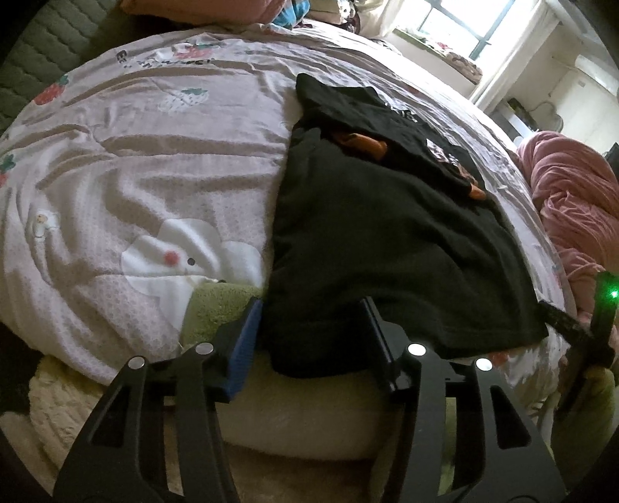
How far does the black garment @ (x=387, y=240) lie from the point of view of this shot? [cm] Leave out the unit. 18.6
The bed @ (x=134, y=162) — depth? [cm] Leave out the unit. 14.8
Tell me: the spot at (x=337, y=164) or the spot at (x=399, y=308), which is nearer the camera? spot at (x=399, y=308)
What depth would a depth sensor at the camera report for the spot at (x=276, y=209)? [cm] Leave out the unit. 17.2
Check which of the spot at (x=506, y=264) and the spot at (x=332, y=394) is farther from the camera. spot at (x=506, y=264)
Could you check which is nearer to the camera, the spot at (x=286, y=281) or the spot at (x=240, y=112)? spot at (x=286, y=281)
